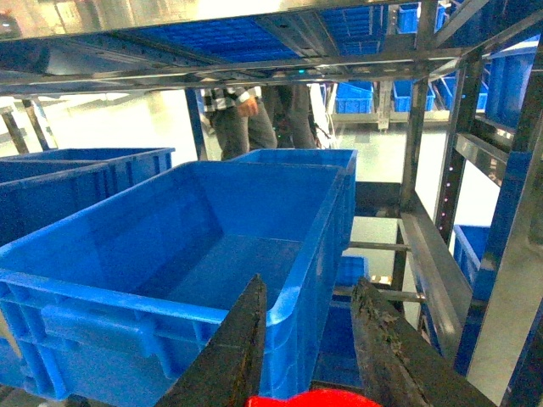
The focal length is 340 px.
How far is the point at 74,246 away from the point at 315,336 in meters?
0.32

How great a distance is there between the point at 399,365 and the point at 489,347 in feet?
1.02

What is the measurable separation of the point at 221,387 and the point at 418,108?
0.98 metres

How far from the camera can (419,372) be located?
0.07m

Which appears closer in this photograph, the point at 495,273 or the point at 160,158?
the point at 495,273

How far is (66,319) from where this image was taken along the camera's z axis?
288 millimetres

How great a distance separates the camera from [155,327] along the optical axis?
10.64 inches

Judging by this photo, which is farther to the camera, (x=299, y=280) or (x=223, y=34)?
(x=223, y=34)

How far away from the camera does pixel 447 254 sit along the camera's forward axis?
2.251 feet

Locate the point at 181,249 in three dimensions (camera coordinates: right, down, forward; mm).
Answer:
(-189, 74, 677)

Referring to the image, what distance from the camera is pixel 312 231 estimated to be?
379 millimetres

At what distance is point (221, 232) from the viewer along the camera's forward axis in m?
0.73

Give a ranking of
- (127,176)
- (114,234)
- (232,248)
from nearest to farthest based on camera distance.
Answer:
(114,234), (232,248), (127,176)

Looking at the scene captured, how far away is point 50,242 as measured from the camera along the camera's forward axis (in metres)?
0.41

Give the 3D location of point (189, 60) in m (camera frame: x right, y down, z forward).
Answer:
(-0.150, -0.262, 0.580)

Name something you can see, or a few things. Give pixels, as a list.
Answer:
- red block [312,398]

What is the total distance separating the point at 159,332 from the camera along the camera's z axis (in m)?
0.27

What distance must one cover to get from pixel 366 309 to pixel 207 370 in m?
0.04
